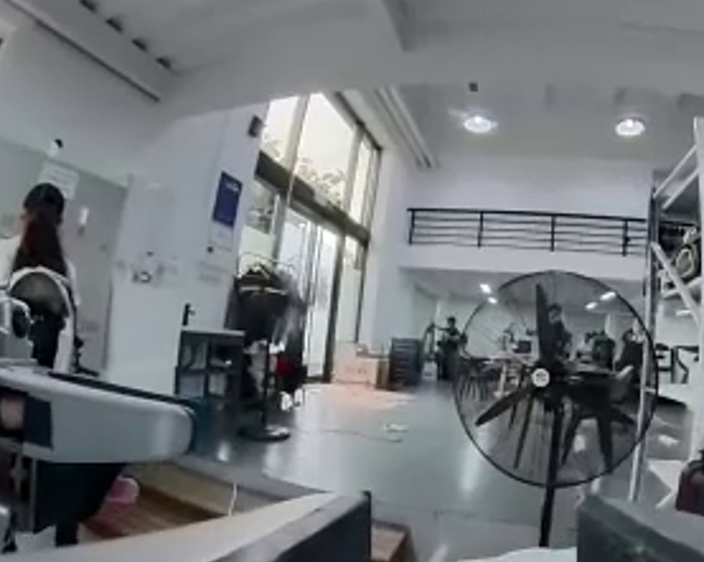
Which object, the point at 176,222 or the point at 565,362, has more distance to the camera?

The point at 176,222.

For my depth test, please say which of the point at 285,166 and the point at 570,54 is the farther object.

The point at 285,166.

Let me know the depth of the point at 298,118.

4.87 metres.

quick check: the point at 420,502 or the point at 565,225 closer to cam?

The point at 420,502.

